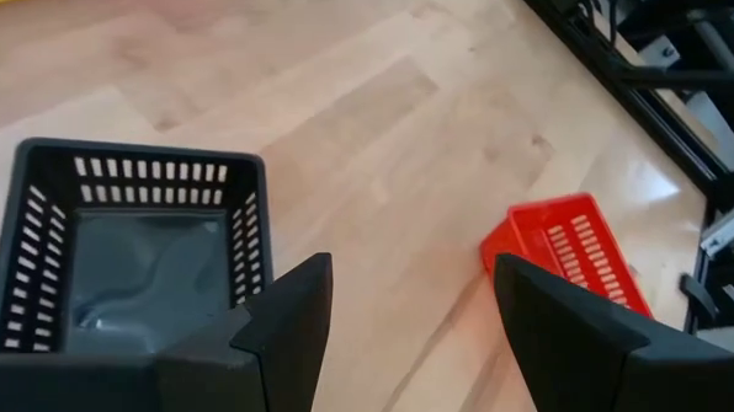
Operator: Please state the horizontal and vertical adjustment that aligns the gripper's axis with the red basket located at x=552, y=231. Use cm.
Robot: right: 15.7; down: 9.9
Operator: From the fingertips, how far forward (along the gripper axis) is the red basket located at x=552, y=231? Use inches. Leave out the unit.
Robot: 9.9
